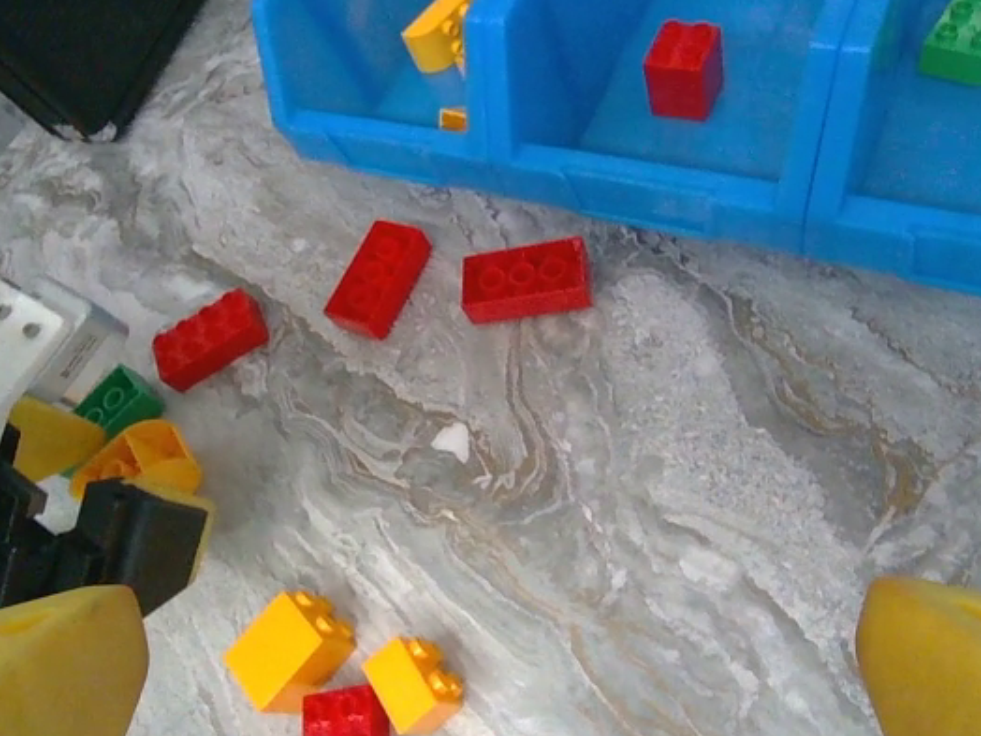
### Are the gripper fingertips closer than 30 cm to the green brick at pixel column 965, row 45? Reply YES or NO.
NO

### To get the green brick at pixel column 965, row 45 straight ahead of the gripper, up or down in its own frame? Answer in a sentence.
For pointing at the green brick at pixel column 965, row 45, the required vertical shift in the gripper's frame is up.

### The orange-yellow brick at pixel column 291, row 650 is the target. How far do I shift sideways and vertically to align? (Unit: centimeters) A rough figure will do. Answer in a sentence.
Aligning the claw with the orange-yellow brick at pixel column 291, row 650 in the end effector's frame takes 9 cm left and 18 cm down.

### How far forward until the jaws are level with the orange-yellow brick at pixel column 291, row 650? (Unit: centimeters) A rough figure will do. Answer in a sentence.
Counting only the direction the gripper points, the orange-yellow brick at pixel column 291, row 650 is ahead of the jaw tips by 15 cm.

